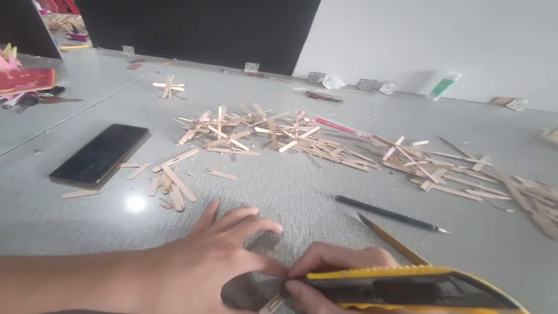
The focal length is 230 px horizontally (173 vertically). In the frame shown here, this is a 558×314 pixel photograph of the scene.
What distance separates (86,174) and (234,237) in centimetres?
23.9

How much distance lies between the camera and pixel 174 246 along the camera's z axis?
0.20 metres

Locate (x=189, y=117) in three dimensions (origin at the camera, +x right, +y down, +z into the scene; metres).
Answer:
(-0.183, -0.107, 0.436)

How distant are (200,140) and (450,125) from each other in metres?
0.60

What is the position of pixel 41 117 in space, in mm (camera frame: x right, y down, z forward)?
(-466, -97, 342)

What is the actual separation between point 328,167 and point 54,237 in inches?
15.64

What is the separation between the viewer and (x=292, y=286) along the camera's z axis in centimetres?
22.6

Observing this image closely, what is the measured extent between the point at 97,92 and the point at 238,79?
1.311 feet

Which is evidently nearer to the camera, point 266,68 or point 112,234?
point 112,234

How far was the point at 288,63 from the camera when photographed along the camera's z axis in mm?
721

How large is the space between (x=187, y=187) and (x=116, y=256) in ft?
0.49

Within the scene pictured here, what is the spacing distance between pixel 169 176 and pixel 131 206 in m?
0.07

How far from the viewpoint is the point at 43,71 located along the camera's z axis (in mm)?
452

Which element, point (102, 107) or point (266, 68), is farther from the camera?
point (266, 68)

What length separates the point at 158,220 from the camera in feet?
0.88

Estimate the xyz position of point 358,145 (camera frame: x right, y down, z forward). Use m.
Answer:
(0.146, -0.033, 0.498)

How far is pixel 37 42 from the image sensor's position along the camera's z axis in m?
0.48

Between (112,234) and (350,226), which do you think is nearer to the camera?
(112,234)

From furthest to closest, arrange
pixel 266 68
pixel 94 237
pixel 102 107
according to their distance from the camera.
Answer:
pixel 266 68
pixel 102 107
pixel 94 237

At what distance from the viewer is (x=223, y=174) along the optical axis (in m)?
0.35

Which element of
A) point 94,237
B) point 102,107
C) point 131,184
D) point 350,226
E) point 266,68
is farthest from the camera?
point 266,68

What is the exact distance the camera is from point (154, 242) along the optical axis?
25.3cm

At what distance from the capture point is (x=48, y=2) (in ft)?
3.67
